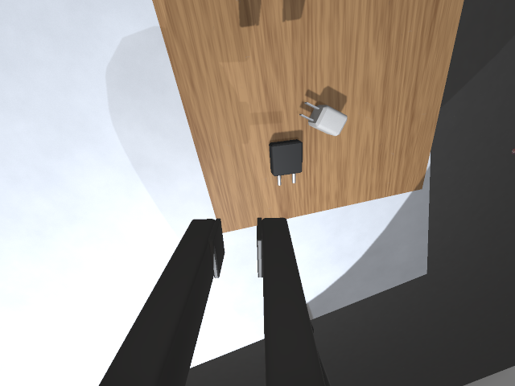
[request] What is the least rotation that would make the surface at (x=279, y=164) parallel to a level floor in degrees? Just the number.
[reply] 0
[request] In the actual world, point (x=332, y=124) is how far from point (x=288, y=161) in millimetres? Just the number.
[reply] 60
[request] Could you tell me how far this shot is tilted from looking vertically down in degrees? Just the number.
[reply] 26
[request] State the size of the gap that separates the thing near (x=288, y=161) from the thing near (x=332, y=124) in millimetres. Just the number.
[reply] 20
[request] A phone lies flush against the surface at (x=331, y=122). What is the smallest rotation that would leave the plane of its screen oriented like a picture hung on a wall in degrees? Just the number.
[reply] 90
